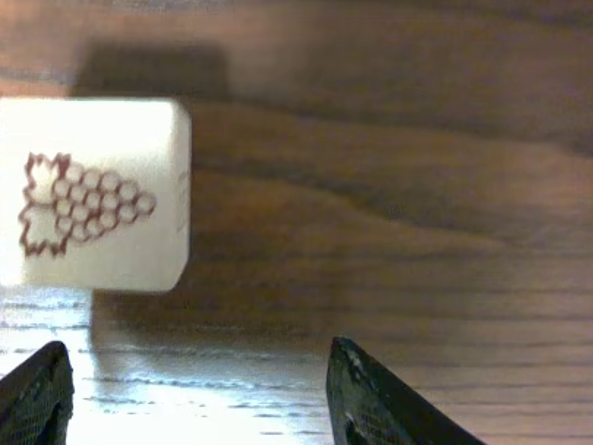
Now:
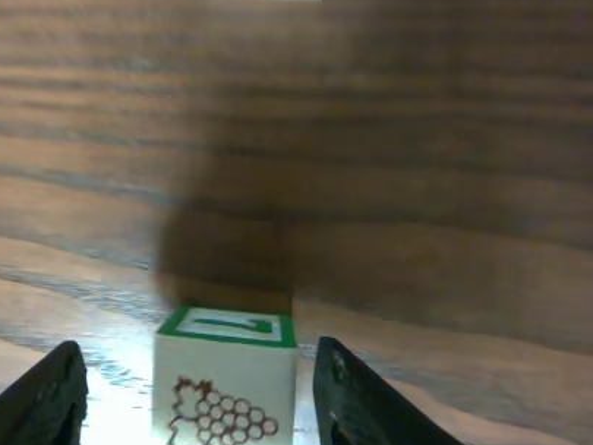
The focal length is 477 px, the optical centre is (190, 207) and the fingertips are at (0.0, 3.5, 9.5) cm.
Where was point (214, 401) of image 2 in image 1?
[74, 179]
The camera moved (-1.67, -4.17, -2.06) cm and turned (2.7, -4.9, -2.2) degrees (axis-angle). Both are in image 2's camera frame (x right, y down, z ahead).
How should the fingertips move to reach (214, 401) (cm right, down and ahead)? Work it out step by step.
Same point in image 1: (74, 179)
Lens distortion: small
With the camera's turn undone = (74, 179) rotated by (-2.7, 4.9, 2.2) degrees = (117, 198)
Disparity in y = 198 - 401 = -203 px
Pixels from centre = 198 - 207 = -9 px
Depth = (focal length × move down - pixels from centre × move ahead) / disparity = (477 × (-4.17) - (-9) × (-2.06)) / (-203) = (-1989.09 - 18.54) / (-203) = -2007.63 / (-203) = 9.9 cm
Right of the camera = (x - centre x) × depth / focal length = (214 - 190) × 9.9 / 477 = 0.5 cm
Down from the camera = (y - centre y) × depth / focal length = (401 - 207) × 9.9 / 477 = 4.0 cm
From the fingertips = (right, down, depth) - fingertips = (0.5, 4.0, 9.9) - (0.0, 3.5, 9.5) = (0.5, 0.5, 0.4) cm
Would the fingertips close on that exact spot? yes
